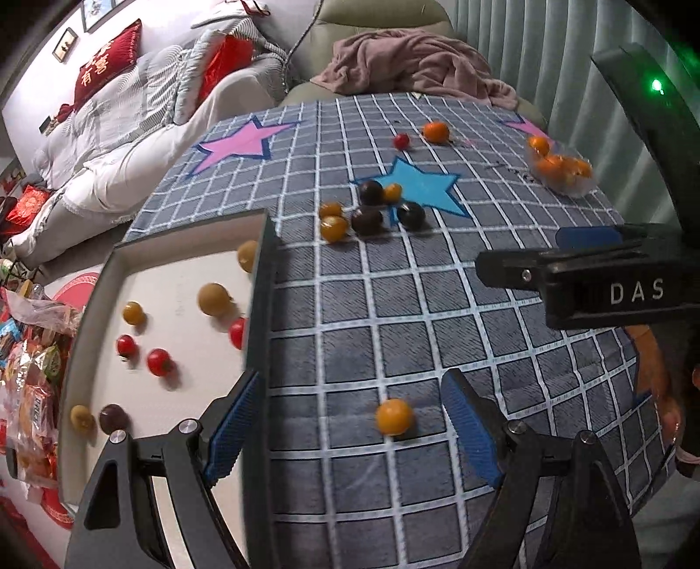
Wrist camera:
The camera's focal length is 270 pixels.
What is the depth value of the tray at x=263, y=263 (cm)? Answer: around 19.3 centimeters
what's the real distance the loose yellow tomato at x=394, y=416 to the tray at x=263, y=263
(in cm) Answer: around 13.9 centimeters
Which has the larger distance to the camera, the loose yellow tomato at x=394, y=416 or the surface at x=475, y=297? Answer: the surface at x=475, y=297
From the camera's point of view, is the surface at x=435, y=191 or the surface at x=263, y=244 farther away? Answer: the surface at x=435, y=191
If you measured straight from the surface at x=507, y=170 to the surface at x=263, y=244 with a ruler, what would you get (cm)? Answer: around 33.0 centimeters
What is the Euclidean distance between the surface at x=456, y=227 and the surface at x=520, y=125 (cm)? Answer: around 43.3 centimeters
